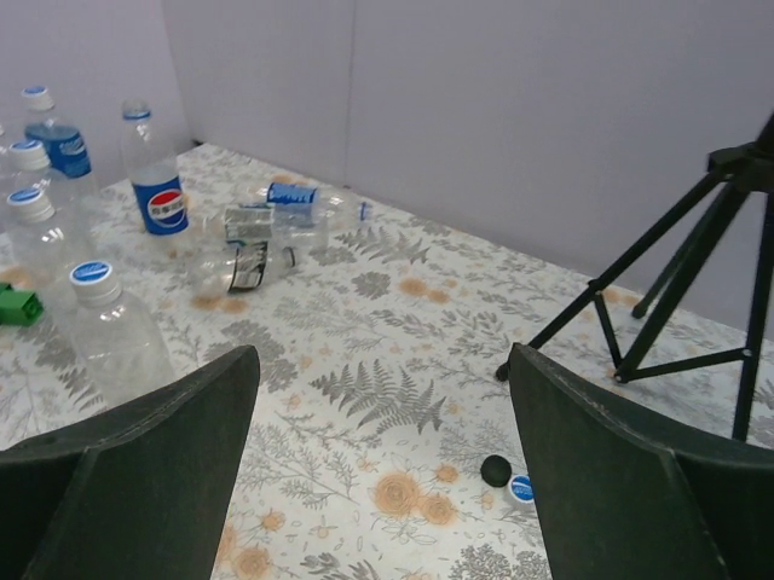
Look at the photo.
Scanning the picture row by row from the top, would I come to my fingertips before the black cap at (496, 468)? Yes.
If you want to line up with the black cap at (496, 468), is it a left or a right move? My answer: right.
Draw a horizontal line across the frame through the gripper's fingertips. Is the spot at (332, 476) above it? No.
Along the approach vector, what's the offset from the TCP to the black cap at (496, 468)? 9.1 centimeters forward.
